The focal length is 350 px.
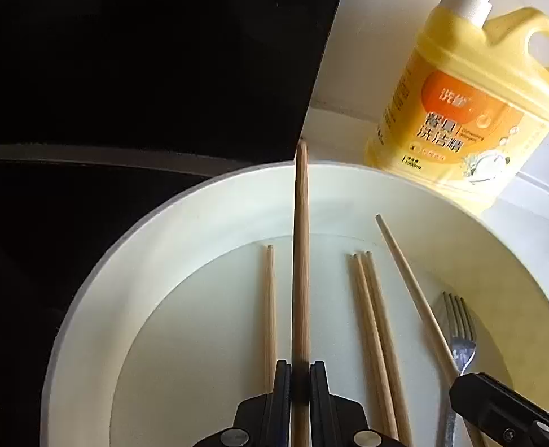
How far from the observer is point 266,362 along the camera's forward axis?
0.175 meters

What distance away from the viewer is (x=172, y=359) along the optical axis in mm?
168

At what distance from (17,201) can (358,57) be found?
0.336 m

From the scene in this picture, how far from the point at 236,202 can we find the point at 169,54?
13.1 cm

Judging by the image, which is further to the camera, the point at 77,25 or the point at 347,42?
the point at 347,42

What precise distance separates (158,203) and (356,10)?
236 mm

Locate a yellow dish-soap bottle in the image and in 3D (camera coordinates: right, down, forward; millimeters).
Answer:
[475,93], at (139, -99, 206)

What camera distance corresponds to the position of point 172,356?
169mm

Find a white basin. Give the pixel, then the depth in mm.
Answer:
(209, 200), 180 mm

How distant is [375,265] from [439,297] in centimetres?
5.3

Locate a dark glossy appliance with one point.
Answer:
[73,75]

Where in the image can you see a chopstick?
[301,257]

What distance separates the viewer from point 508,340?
0.194m

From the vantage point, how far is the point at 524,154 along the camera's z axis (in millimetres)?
240

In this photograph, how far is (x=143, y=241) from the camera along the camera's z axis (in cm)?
15.6

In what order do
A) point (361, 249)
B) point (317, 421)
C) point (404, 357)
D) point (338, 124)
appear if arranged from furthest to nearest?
point (338, 124) > point (361, 249) > point (404, 357) > point (317, 421)

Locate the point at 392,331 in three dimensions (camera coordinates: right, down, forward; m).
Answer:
(0.073, 0.065, 0.198)

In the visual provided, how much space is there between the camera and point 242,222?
8.14 inches

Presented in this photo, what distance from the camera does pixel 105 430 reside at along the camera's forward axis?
0.435ft

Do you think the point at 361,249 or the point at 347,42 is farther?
the point at 347,42

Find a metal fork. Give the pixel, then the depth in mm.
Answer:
(460,335), 189 mm

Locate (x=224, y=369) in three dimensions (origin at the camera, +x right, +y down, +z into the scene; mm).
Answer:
(-27, 76, 170)
